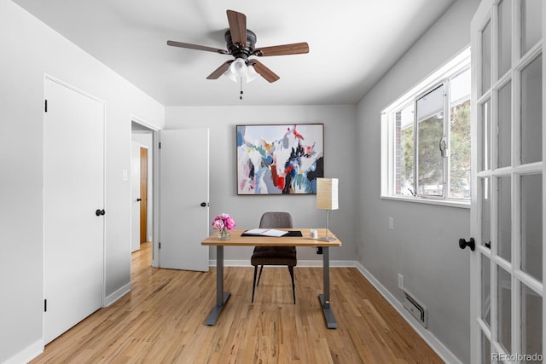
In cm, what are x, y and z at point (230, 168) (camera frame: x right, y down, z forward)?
(-64, -21, 394)

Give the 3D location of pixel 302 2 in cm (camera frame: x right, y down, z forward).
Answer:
(19, -118, 172)

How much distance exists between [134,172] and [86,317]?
312 cm

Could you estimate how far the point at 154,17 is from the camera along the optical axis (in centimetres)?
187

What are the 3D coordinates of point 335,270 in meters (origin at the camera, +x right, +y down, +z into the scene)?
(0.90, 1.27, 3.73)

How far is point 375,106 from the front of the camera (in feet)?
10.4

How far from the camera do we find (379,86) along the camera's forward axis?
307 cm

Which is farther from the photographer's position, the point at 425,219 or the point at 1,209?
the point at 425,219

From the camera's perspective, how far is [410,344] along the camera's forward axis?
6.45 feet

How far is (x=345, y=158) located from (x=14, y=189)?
11.7 feet

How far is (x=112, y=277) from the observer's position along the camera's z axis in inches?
108

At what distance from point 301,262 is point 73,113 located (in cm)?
324

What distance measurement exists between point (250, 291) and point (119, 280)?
1436mm

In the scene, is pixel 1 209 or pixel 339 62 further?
pixel 339 62

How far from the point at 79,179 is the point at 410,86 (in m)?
3.06

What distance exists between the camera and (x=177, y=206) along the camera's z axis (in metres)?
3.72

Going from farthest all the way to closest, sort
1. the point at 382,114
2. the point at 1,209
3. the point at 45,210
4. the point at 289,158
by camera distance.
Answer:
1. the point at 289,158
2. the point at 382,114
3. the point at 45,210
4. the point at 1,209

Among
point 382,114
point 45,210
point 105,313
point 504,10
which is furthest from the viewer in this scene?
point 382,114

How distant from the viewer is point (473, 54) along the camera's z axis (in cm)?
129

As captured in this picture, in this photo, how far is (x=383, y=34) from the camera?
208 cm

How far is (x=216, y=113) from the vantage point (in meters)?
3.97

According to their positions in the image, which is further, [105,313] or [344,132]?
[344,132]

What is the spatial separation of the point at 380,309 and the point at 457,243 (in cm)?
120
